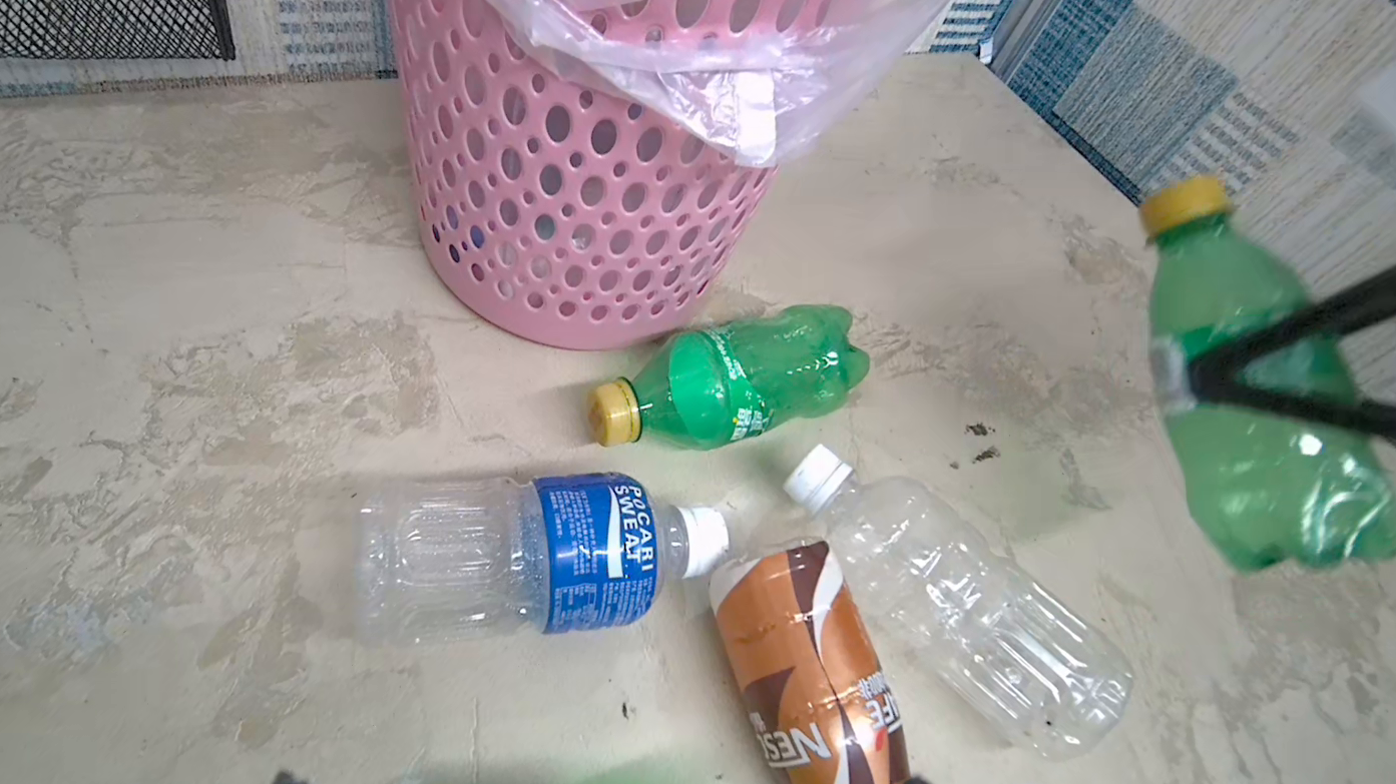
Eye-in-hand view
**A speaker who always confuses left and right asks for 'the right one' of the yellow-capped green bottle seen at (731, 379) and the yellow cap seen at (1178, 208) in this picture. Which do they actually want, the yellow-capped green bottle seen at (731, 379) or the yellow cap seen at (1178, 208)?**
the yellow-capped green bottle

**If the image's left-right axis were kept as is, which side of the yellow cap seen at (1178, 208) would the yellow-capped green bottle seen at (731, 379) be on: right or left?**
left

